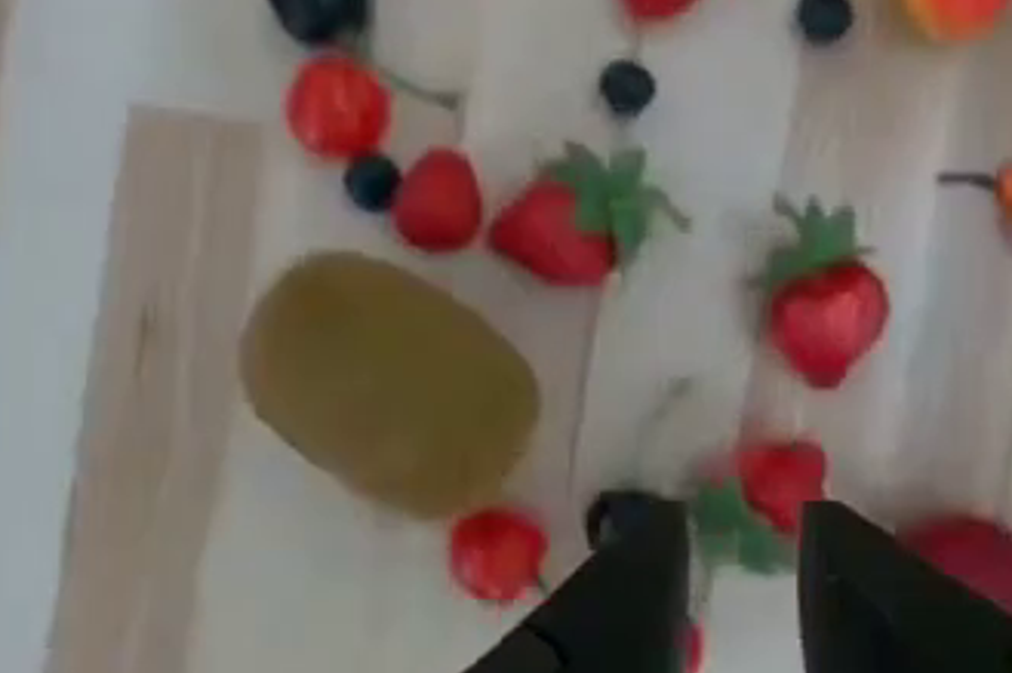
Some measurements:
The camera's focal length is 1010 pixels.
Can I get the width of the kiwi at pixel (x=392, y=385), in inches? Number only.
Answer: 2.6
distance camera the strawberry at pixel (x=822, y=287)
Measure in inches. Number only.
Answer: 9.9
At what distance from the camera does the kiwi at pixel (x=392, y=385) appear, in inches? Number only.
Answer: 8.6
